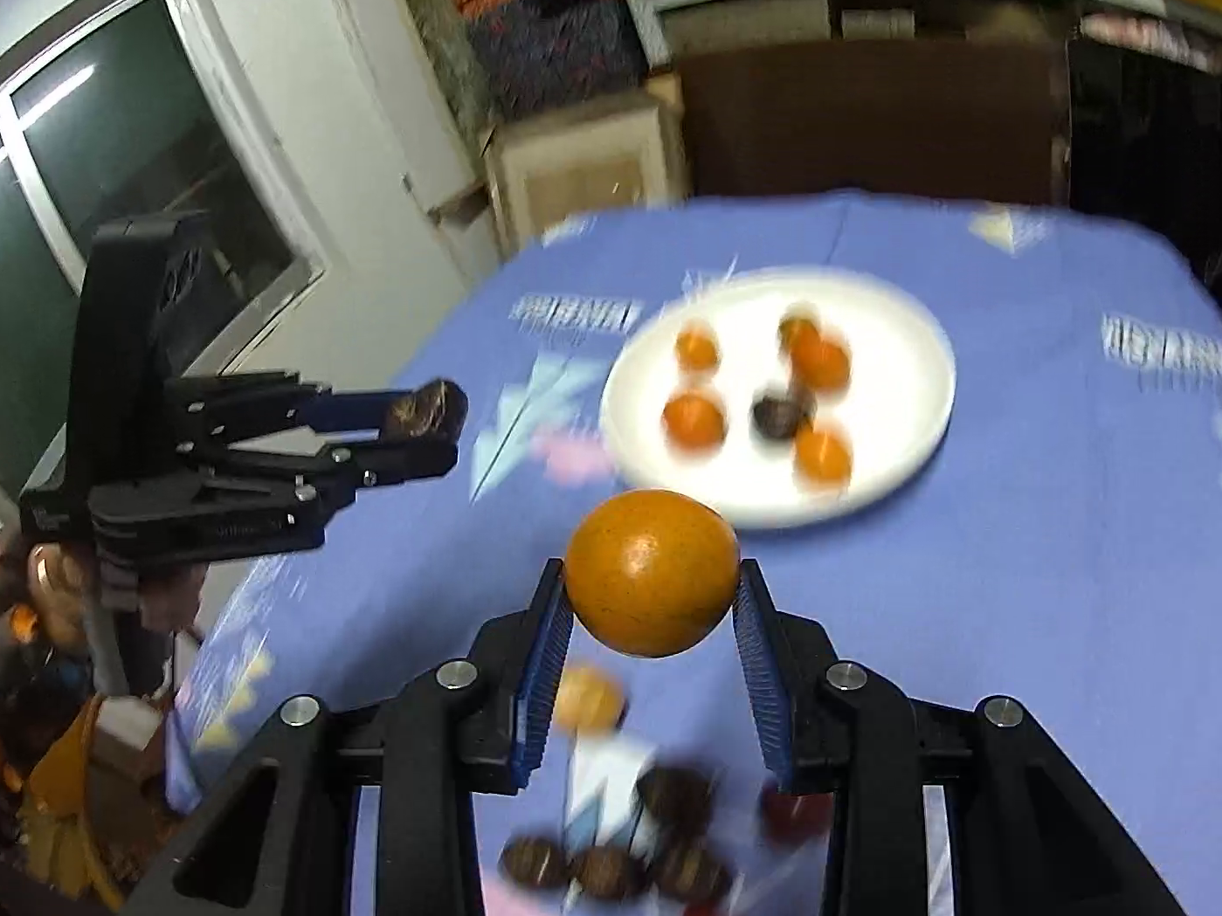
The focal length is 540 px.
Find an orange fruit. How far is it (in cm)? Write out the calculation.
Location: (652, 559)
Endpoints: (564, 573), (737, 573)
Apparent span = 737 − 564 = 173 px
True span ≈ 3.7 cm
Depth = focal length × true span ÷ apparent span = 540 × 3.7 ÷ 173 = 11.5 cm
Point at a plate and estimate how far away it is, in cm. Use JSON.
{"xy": [895, 409], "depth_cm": 34.7}
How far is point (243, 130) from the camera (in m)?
0.872
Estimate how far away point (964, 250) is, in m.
0.455
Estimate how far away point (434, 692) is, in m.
0.071
